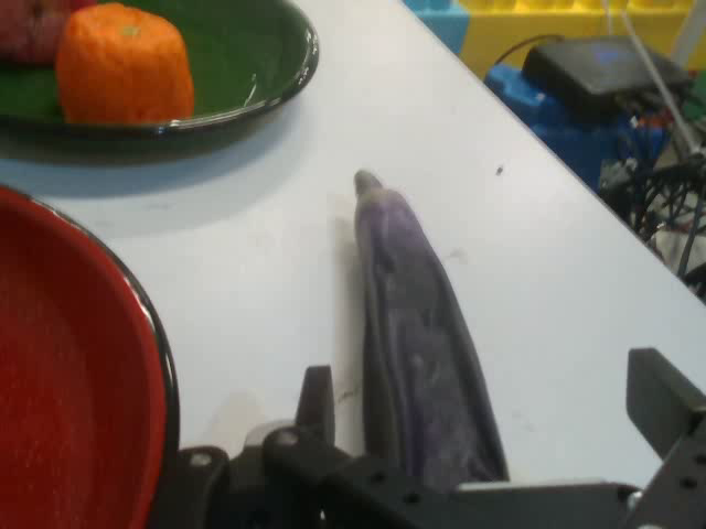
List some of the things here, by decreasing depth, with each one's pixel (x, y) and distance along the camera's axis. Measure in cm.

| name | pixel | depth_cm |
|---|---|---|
| blue plastic container | [584, 148] | 98.2 |
| black router box | [587, 75] | 93.7 |
| green plate | [247, 58] | 41.4 |
| purple eggplant | [427, 411] | 21.7 |
| red bowl | [88, 406] | 21.4 |

